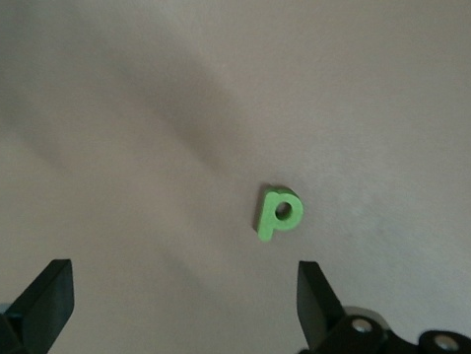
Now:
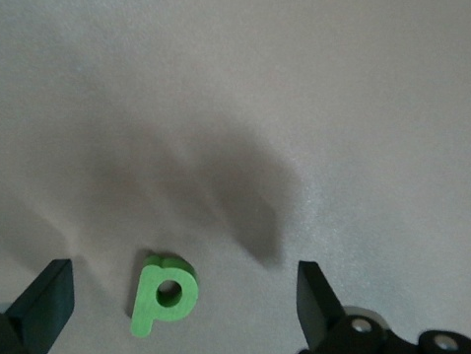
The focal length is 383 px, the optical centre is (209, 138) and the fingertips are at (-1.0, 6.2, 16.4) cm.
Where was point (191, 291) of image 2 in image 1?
[298, 209]
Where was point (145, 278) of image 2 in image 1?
[268, 201]
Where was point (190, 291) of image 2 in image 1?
[298, 209]
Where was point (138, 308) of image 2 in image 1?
[263, 221]
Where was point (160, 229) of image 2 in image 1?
[274, 170]
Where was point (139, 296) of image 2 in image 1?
[264, 213]
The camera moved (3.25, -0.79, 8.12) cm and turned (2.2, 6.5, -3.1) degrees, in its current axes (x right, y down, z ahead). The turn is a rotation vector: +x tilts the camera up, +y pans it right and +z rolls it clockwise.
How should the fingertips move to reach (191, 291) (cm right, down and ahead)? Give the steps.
Same point in image 1: (298, 209)
Lens distortion: small
Without the rotation = (298, 209) rotated by (-2.2, -6.5, 3.1) degrees = (249, 226)
Parallax in y = 226 - 291 = -65 px
Pixels from centre = 226 - 138 = 88 px
Depth = (focal length × move down - pixels from centre × move ahead) / parallax = (383 × (-0.79) - 88 × 8.12) / (-65) = (-302.57 - 714.56) / (-65) = -1017.13 / (-65) = 15.6 cm
Right of the camera = (x - centre x) × depth / focal length = (191 - 209) × 15.6 / 383 = -0.7 cm
Down from the camera = (y - centre y) × depth / focal length = (291 - 138) × 15.6 / 383 = 6.2 cm
Offset = (right, down, depth) - fingertips = (-0.7, 6.2, 15.6) - (-1.0, 6.2, 16.4) = (0.3, 0.0, -0.8) cm
Is that point where the fingertips would close? yes
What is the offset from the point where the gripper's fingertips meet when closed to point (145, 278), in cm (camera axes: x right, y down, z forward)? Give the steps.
Same point in image 1: (268, 201)
Lens distortion: small
Without the rotation = (268, 201) rotated by (-2.2, -6.5, 3.1) degrees = (221, 217)
Parallax in x = 221 - 145 = 76 px
Pixels from centre = 221 - 209 = 12 px
Depth = (focal length × move right - pixels from centre × move ahead) / parallax = (383 × 3.25 - 12 × 8.12) / 76 = (1244.75 - 97.44) / 76 = 1147.31 / 76 = 15.1 cm
Right of the camera = (x - centre x) × depth / focal length = (145 - 209) × 15.1 / 383 = -2.5 cm
Down from the camera = (y - centre y) × depth / focal length = (278 - 138) × 15.1 / 383 = 5.5 cm
Offset = (right, down, depth) - fingertips = (-2.5, 5.5, 15.1) - (-1.0, 6.2, 16.4) = (-1.5, -0.7, -1.3) cm
Is that point where the fingertips would close? yes
